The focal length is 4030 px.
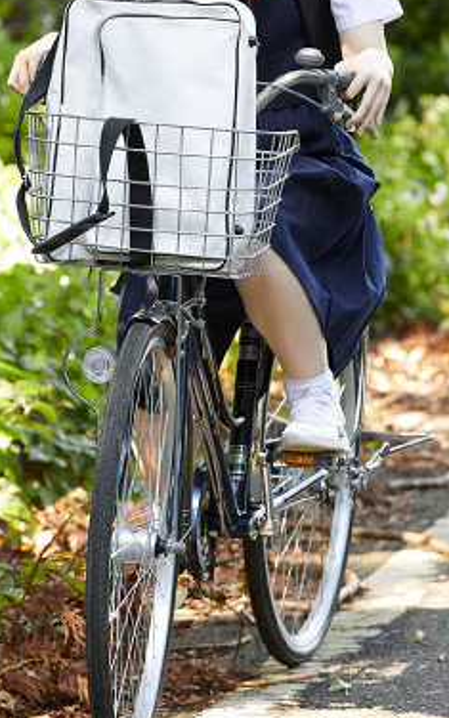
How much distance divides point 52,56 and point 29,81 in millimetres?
505

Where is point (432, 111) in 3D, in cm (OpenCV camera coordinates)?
(116, -138, 2245)

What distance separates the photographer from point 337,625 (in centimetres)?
1019

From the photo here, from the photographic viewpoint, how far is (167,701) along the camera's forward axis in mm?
8961

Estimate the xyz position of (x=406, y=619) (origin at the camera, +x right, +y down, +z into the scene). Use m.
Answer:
(0.45, 0.65, 10.14)

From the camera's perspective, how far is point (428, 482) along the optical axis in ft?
43.7

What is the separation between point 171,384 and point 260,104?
778 mm

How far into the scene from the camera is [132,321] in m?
7.97

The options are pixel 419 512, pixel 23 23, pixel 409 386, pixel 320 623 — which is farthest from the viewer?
pixel 23 23

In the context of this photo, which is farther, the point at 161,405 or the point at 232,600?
the point at 232,600

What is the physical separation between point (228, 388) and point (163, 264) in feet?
19.2

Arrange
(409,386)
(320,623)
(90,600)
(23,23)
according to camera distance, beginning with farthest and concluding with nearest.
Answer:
(23,23) → (409,386) → (320,623) → (90,600)

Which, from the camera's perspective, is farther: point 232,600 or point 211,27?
point 232,600

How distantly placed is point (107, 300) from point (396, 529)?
4.26ft

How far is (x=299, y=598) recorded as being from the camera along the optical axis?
32.1 feet

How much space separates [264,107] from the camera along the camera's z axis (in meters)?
8.38

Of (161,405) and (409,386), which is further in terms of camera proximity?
(409,386)

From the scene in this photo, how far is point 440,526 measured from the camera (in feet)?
39.7

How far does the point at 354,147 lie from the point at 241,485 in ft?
2.68

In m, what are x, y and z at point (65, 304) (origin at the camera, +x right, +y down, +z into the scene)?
(-0.55, -0.19, 13.85)

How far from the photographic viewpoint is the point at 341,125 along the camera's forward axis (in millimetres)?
8141

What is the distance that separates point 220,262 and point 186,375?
86 cm

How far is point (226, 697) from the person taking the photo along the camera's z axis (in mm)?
8987
